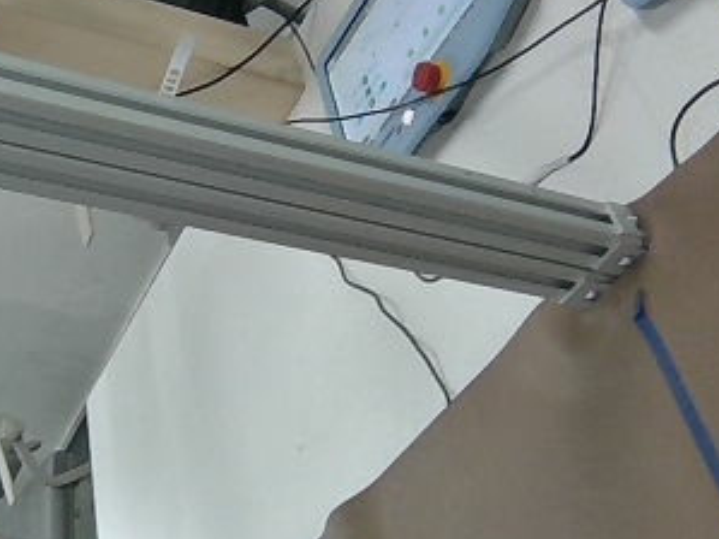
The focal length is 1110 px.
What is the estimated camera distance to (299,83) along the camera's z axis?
4.469ft

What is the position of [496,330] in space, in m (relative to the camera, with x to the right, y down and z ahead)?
(0.116, 0.053, 0.975)

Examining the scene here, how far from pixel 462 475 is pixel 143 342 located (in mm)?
989

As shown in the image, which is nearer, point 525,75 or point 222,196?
point 222,196

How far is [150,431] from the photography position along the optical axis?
64.13 inches

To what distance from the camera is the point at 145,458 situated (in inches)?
63.78

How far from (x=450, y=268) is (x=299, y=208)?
0.372 feet

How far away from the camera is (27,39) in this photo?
1.223 meters

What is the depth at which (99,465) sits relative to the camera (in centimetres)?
179.7

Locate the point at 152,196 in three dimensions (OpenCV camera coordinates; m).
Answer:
(-0.105, -0.038, 0.561)

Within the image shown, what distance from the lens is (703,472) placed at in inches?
24.95

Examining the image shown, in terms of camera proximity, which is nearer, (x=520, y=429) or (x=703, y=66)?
(x=520, y=429)

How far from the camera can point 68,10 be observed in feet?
4.052

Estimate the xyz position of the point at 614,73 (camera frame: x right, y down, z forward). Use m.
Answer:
(0.196, -0.153, 0.908)

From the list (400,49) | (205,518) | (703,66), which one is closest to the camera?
(703,66)

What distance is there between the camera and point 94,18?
1251 millimetres

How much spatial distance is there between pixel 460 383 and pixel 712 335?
381mm

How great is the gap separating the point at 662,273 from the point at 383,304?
0.479 m

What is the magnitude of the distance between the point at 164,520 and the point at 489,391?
84.7 centimetres

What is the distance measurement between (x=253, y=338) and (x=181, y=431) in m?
0.232

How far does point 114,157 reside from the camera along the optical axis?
1.758 feet

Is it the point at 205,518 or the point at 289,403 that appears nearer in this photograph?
the point at 289,403

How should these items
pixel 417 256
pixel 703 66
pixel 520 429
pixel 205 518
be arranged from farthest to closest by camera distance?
pixel 205 518 → pixel 703 66 → pixel 520 429 → pixel 417 256
